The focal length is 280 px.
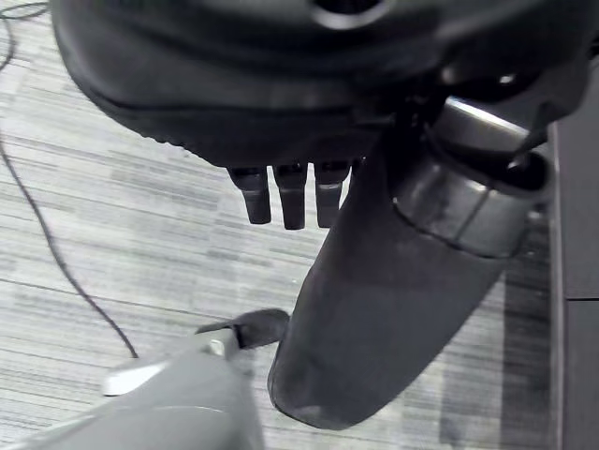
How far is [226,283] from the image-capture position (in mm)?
598

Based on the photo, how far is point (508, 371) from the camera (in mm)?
695

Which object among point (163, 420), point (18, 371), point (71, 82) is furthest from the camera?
point (71, 82)

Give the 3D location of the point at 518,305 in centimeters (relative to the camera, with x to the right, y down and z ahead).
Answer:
(52.2, 17.7, 72.8)

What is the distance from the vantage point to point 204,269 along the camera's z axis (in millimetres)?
593

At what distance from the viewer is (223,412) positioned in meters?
0.19

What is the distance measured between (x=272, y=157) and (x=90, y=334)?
25.31 inches

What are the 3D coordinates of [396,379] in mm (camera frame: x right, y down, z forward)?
(25, 43, 86)

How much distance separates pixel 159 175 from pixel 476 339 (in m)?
0.83

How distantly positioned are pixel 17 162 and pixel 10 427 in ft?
1.62

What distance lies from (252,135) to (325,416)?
103mm

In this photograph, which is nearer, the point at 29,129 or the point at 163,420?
the point at 163,420

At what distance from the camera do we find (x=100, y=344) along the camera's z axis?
532 millimetres

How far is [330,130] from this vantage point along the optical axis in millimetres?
65

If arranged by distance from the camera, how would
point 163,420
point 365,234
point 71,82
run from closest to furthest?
point 365,234 < point 163,420 < point 71,82

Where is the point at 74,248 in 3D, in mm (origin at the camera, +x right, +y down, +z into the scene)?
(-465, 25, 551)

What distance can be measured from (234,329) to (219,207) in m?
0.26

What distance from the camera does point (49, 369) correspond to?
0.51 metres

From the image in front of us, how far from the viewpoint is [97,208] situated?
57.3 centimetres

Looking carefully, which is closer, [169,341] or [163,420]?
[163,420]

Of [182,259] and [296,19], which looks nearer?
[296,19]

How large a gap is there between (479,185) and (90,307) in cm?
68.1

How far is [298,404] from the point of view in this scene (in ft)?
0.36
